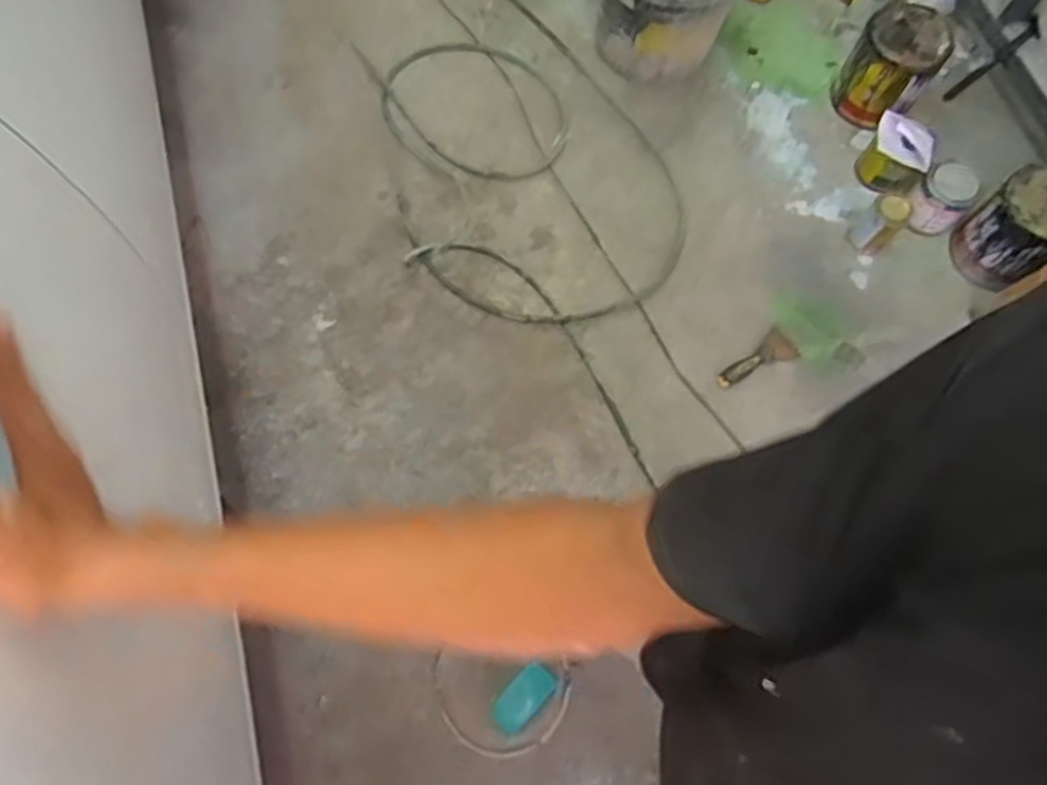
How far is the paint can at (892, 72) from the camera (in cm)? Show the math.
Edge pixels: (929, 7), (857, 127)
Physical size ≈ 29.3 cm
Size in the image = √((929 - 857)² + (127 - 7)²) = 140 px
Focal length ≈ 800 px
Depth = focal length · physical size / size in the image = 800 · 29.3 / 140 = 167.4 cm
